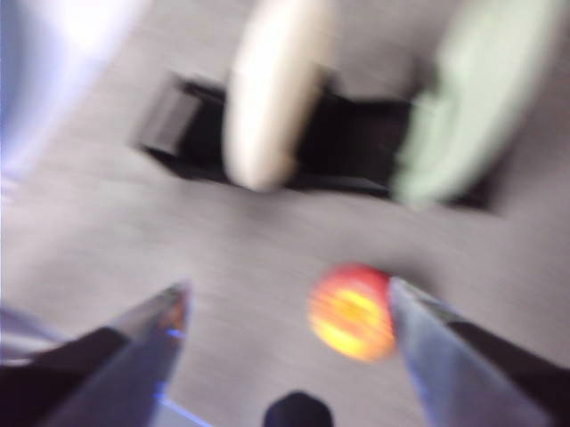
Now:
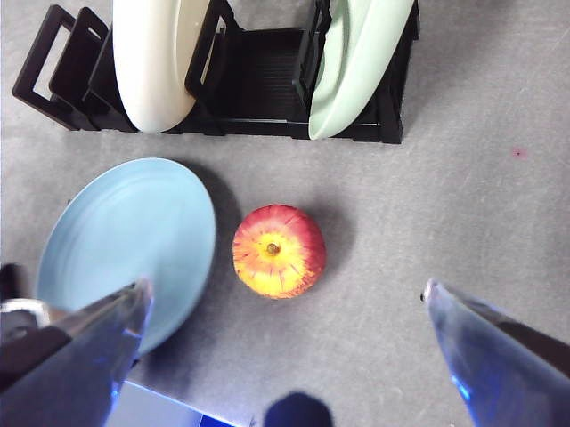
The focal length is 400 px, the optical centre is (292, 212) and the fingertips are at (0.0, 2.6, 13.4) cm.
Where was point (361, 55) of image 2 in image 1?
[472, 132]
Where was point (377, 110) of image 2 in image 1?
[478, 182]
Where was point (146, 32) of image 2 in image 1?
[266, 110]
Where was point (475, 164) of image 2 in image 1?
out of view
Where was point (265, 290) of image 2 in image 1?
[342, 347]
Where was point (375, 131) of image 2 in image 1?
[475, 200]
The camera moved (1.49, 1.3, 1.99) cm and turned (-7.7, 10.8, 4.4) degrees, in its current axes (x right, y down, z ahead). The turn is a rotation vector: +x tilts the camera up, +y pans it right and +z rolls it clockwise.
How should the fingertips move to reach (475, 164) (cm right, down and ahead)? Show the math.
Same point in image 1: out of view, so can't triangulate
Depth ≈ 31.9 cm
Right of the camera = (x - centre x) · depth / focal length = (475 - 292) · 31.9 / 400 = 14.6 cm
Down from the camera = (y - centre y) · depth / focal length = (164 - 212) · 31.9 / 400 = -3.8 cm
Offset = (right, down, depth) - fingertips = (14.6, -3.8, 31.9) - (0.0, 2.6, 13.4) = (14.6, -6.4, 18.5) cm
Would the fingertips close on that exact spot? no
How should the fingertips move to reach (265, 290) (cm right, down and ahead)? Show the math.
Same point in image 1: (342, 347)
Lens distortion: small
Corrected for the turn = (342, 347) rotated by (7.7, -10.8, -4.4) degrees = (274, 287)
Shift in x = 274 - 265 = 9 px, too small to triangulate
Depth ≈ 28.5 cm
Right of the camera = (x - centre x) · depth / focal length = (265 - 292) · 28.5 / 400 = -1.9 cm
Down from the camera = (y - centre y) · depth / focal length = (290 - 212) · 28.5 / 400 = 5.6 cm
Offset = (right, down, depth) - fingertips = (-1.9, 5.6, 28.5) - (0.0, 2.6, 13.4) = (-1.9, 3.0, 15.1) cm
Would the fingertips close on that exact spot? no
